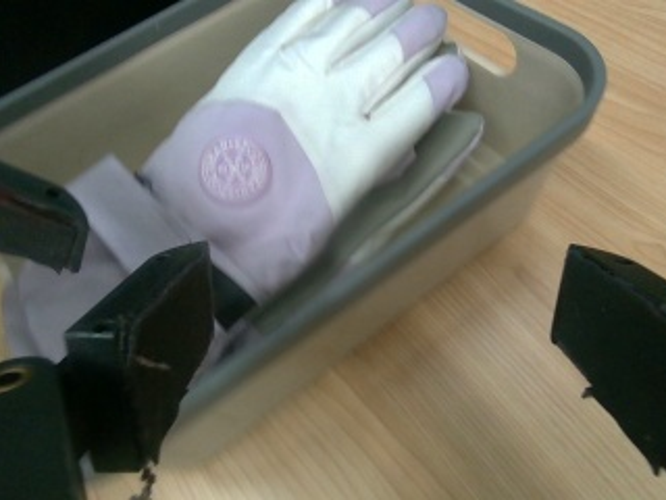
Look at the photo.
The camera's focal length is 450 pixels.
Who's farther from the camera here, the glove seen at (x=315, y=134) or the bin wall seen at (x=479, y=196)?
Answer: glove
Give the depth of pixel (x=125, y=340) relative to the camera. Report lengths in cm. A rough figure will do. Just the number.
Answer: 6
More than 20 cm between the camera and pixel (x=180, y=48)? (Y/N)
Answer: Y
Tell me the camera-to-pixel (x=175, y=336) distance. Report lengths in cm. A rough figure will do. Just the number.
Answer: 8
